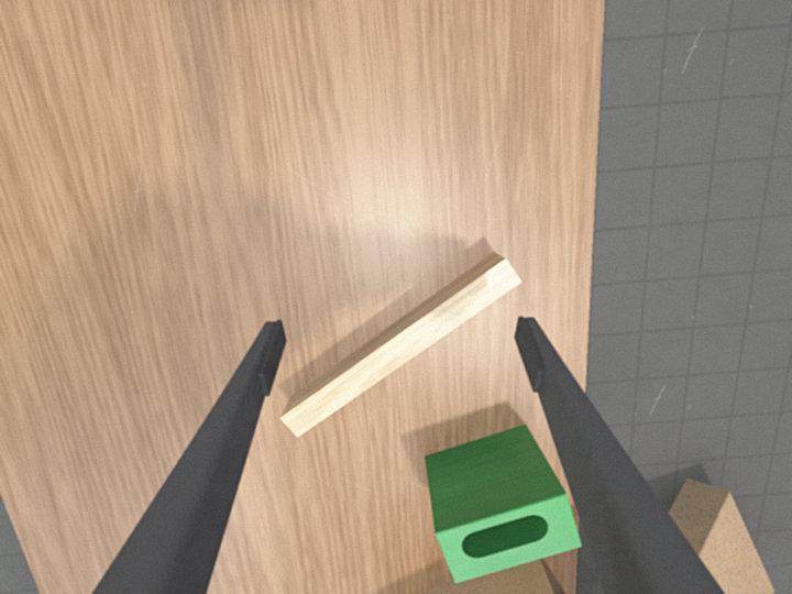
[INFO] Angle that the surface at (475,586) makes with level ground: 90°
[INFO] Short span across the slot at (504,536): 1.6 centimeters
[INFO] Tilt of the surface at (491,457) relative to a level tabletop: 90°
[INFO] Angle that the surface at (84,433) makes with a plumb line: 90°
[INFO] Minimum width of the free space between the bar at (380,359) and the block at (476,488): 6.6 centimeters
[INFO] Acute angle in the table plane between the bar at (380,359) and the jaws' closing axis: 36°
